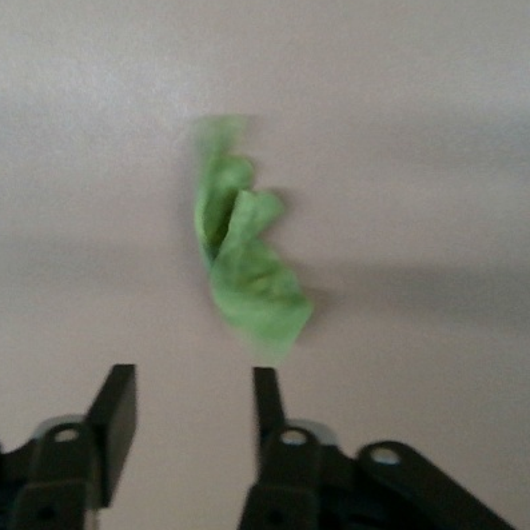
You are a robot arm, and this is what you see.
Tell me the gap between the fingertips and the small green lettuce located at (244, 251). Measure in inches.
approximately 5.5 inches
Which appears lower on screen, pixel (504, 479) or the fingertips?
pixel (504, 479)
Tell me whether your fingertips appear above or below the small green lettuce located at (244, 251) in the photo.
below
